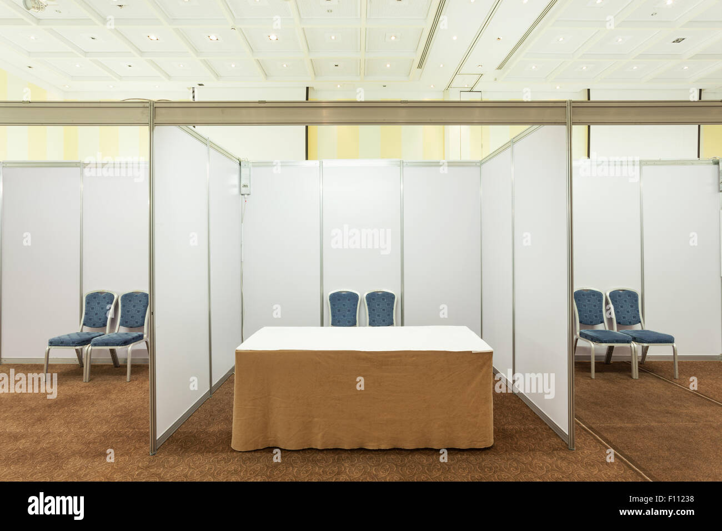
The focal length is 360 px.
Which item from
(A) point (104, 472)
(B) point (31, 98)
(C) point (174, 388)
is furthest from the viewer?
(B) point (31, 98)

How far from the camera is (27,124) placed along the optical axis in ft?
9.32

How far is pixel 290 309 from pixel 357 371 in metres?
2.59

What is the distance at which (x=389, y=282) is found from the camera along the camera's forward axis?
17.0 feet

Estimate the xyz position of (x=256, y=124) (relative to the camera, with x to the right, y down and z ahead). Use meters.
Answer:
(-0.84, -1.14, 2.93)

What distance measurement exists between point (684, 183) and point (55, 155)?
9929 millimetres

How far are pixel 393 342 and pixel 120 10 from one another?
5.46m

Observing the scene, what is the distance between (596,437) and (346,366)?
218 centimetres

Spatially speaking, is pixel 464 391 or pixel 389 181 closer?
pixel 464 391

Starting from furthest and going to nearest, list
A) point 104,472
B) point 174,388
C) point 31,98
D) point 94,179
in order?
1. point 31,98
2. point 94,179
3. point 174,388
4. point 104,472

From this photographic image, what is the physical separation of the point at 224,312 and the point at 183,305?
1166 millimetres

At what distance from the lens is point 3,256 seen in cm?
510

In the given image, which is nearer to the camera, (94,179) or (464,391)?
(464,391)

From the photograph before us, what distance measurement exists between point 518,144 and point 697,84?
18.3ft

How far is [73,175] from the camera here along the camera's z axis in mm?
5078

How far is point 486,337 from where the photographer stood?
496cm

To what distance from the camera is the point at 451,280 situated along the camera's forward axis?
5152 millimetres

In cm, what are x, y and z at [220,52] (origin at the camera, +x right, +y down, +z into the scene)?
(-222, -335, 571)

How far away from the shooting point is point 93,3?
15.0 ft

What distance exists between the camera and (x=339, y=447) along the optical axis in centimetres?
285

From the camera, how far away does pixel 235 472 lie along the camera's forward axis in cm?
257

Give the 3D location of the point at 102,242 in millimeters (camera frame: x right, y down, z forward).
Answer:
(-3657, -326, 5133)

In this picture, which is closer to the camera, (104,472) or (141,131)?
(104,472)
